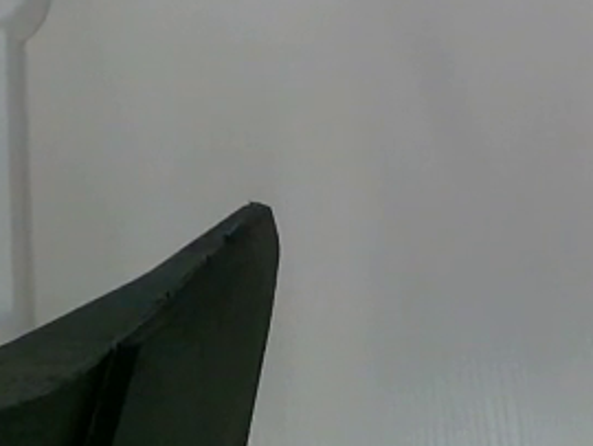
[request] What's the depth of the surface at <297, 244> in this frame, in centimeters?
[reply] Approximately 43 centimeters
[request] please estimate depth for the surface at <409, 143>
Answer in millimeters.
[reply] Approximately 443 millimeters
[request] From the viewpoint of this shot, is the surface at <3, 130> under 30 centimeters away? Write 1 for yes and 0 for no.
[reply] 0
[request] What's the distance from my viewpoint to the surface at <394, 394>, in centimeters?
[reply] Approximately 42 centimeters
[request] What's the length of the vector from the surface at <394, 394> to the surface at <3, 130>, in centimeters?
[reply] Approximately 22 centimeters
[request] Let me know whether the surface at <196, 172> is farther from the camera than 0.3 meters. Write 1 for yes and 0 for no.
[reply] 1
